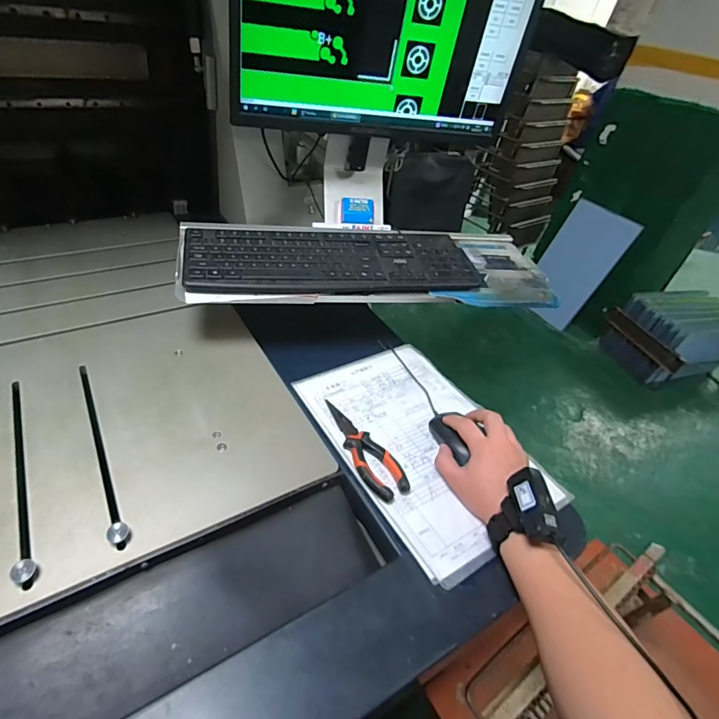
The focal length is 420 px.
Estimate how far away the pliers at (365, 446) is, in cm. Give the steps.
Edge pixels: (326, 400), (406, 494)
Actual span across the view ≈ 15.3 cm
Span in pixels = √((406 − 326)² + (494 − 400)²) = 123 px
Depth = focal length × actual span ÷ span in pixels = 420 × 15.3 ÷ 123 = 52.2 cm
